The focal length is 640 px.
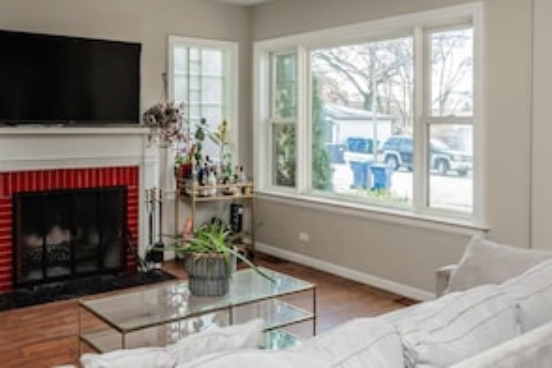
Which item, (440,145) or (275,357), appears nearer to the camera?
(275,357)

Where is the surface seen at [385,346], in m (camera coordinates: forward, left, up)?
(1.74, -0.29, -0.43)

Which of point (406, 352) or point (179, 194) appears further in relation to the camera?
point (179, 194)

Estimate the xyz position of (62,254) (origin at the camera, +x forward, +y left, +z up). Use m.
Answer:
(5.20, 1.77, -0.58)

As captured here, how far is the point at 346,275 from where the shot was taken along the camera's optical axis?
18.1 ft

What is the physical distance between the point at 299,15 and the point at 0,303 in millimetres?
3534

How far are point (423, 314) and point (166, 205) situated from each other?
4.22 meters

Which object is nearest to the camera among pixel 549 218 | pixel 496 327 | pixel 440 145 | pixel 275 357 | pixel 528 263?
pixel 275 357

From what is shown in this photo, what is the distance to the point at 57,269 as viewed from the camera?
5.16m

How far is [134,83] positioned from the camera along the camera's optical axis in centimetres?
556

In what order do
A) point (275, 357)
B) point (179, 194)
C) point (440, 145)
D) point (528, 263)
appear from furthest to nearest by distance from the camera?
point (179, 194) > point (440, 145) > point (528, 263) > point (275, 357)

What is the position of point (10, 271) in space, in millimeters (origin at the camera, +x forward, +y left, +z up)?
(4899, 2085, -682)

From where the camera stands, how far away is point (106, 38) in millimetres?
5442

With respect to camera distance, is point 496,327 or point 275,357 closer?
point 275,357

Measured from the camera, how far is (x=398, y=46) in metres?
5.16

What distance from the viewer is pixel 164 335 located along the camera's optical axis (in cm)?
322

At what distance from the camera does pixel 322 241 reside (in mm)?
5773

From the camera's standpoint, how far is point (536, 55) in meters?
4.08

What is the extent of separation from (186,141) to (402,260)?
2295 millimetres

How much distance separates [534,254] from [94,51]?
3.79 meters

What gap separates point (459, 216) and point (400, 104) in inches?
40.5

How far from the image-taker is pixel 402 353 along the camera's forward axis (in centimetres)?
177

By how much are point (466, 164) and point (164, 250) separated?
276 centimetres
